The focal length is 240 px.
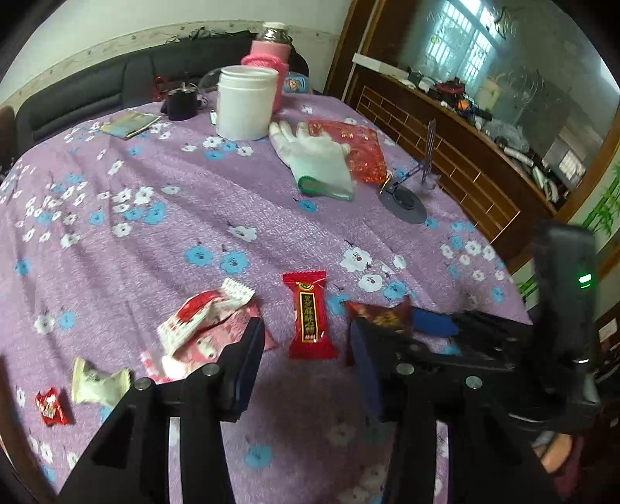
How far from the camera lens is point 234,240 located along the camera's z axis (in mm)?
201

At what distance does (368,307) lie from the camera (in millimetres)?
187

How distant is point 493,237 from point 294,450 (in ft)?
3.062

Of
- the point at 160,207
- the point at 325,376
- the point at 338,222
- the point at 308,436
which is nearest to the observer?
the point at 308,436

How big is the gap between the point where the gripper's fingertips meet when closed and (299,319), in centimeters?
4.9

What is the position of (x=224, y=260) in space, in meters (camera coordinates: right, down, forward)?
(-0.070, 0.000, 0.190)

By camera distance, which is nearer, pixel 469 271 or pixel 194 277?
pixel 194 277

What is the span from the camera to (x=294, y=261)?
0.209 meters

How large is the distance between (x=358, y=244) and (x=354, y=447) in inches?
7.34

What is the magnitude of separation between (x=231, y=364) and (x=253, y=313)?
0.089 metres

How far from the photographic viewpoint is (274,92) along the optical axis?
0.271 meters

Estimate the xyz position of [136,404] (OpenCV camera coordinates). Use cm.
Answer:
(-5.2, 4.3, 4.7)

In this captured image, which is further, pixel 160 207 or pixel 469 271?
pixel 469 271

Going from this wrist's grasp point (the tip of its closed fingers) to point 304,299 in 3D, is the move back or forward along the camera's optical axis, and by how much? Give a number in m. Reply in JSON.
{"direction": "forward", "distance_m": 0.057}

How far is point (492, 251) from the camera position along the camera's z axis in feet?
0.916

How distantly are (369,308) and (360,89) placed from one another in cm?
131.4

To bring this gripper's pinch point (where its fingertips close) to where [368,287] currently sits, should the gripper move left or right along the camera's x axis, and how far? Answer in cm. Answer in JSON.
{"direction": "right", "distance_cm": 5.4}

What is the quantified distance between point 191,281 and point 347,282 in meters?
0.133

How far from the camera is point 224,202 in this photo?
0.732 ft

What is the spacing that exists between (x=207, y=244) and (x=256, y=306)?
0.071 m

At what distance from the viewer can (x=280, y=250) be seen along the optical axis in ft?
0.693

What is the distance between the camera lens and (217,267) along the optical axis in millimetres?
186

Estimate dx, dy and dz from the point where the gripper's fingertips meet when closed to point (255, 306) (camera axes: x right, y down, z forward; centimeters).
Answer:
(-3.8, -0.1, 3.8)

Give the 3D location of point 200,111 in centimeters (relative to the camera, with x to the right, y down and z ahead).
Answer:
(-20.1, -28.0, 34.9)

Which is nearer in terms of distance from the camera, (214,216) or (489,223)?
(214,216)

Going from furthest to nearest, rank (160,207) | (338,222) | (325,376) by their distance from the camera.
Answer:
(338,222) > (160,207) > (325,376)

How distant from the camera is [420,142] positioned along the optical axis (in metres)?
0.821
